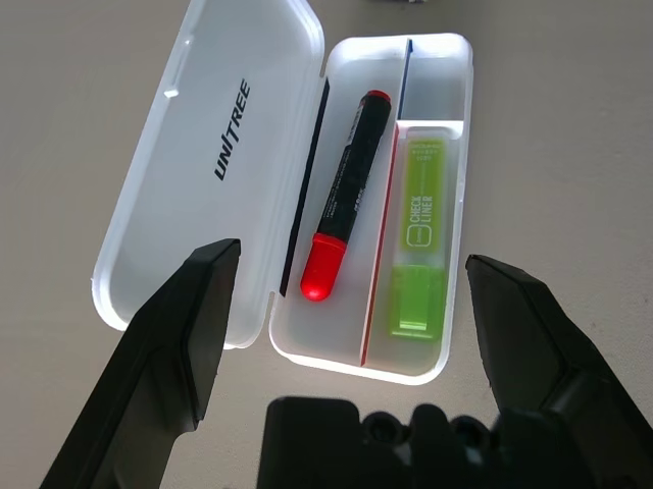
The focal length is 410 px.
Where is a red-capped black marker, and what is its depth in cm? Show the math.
Position in the image: (345, 199)
Edge pixels: (330, 191), (361, 200)
Size in the image = sqrt((361 - 330)**2 + (200 - 191)**2) = 32 px
Real size ~ 1.7 cm
Distance from the camera = focal length * real size / size in the image = 410 * 1.7 / 32 = 21.8 cm
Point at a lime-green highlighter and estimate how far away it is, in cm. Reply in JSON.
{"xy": [418, 239], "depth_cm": 19.9}
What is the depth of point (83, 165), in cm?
30.5
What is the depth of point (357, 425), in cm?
6.1
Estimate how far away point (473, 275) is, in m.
0.118
